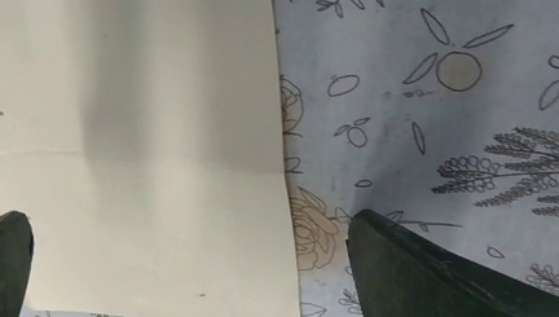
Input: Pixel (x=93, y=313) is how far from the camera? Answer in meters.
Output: 0.215
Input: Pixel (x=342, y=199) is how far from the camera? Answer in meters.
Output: 0.155
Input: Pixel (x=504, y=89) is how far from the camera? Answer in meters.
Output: 0.130
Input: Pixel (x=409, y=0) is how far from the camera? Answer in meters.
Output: 0.126
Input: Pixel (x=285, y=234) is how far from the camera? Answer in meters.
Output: 0.166
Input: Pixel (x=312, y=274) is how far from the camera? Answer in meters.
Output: 0.171
